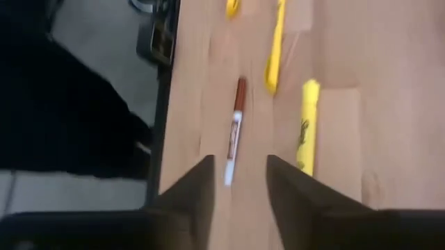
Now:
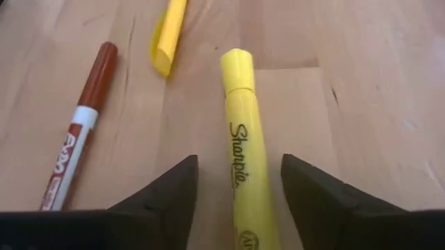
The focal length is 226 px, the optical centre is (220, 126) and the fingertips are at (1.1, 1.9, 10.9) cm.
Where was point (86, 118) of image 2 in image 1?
[239, 116]
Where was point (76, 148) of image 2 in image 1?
[237, 132]
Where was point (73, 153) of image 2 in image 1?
[236, 134]
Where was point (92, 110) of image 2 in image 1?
[240, 112]
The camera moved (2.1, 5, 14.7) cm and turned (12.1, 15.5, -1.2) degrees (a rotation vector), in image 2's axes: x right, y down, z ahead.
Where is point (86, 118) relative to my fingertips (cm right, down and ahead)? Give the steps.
Match in image 1: (239, 116)
Lens distortion: small
With the camera's turn undone = (239, 116) rotated by (-12.1, -15.5, 1.2) degrees = (177, 164)
Parallax in x = 177 - 86 = 91 px
Pixels from centre = 177 - 220 = -43 px
Depth = (focal length * move right - pixels from centre * move ahead) / parallax = (226 * 2.1 - (-43) * 14.7) / 91 = (474.6 - (-632.1)) / 91 = 1106.7 / 91 = 12.2 cm
Right of the camera = (x - centre x) * depth / focal length = (86 - 220) * 12.2 / 226 = -7.2 cm
Down from the camera = (y - centre y) * depth / focal length = (118 - 126) * 12.2 / 226 = -0.4 cm
Offset = (right, down, depth) - fingertips = (-7.2, -0.4, 12.2) - (1.1, 1.9, 10.9) = (-8.3, -2.3, 1.3) cm
If I closed now, would that point be between the fingertips? no
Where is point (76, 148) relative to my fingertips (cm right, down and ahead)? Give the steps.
Match in image 1: (237, 132)
Lens distortion: small
With the camera's turn undone = (237, 132) rotated by (-12.1, -15.5, 1.2) degrees = (174, 181)
Parallax in x = 174 - 76 = 98 px
Pixels from centre = 174 - 220 = -46 px
Depth = (focal length * move right - pixels from centre * move ahead) / parallax = (226 * 2.1 - (-46) * 14.7) / 98 = (474.6 - (-676.2)) / 98 = 1150.8 / 98 = 11.7 cm
Right of the camera = (x - centre x) * depth / focal length = (76 - 220) * 11.7 / 226 = -7.5 cm
Down from the camera = (y - centre y) * depth / focal length = (148 - 126) * 11.7 / 226 = 1.1 cm
Offset = (right, down, depth) - fingertips = (-7.5, 1.1, 11.7) - (1.1, 1.9, 10.9) = (-8.6, -0.8, 0.8) cm
If I closed now, would that point be between the fingertips? no
